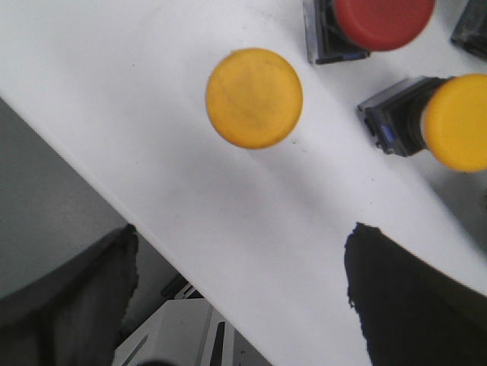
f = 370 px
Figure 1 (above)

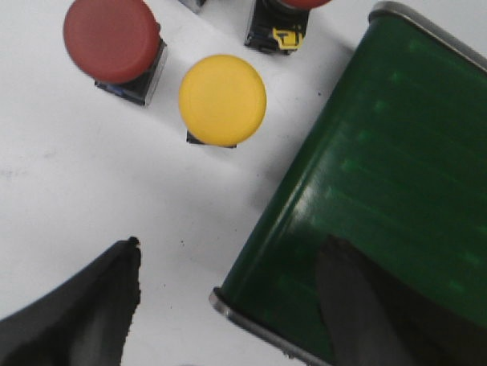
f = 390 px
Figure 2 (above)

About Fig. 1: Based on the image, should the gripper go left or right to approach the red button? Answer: Right
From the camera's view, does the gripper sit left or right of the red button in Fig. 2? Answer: Right
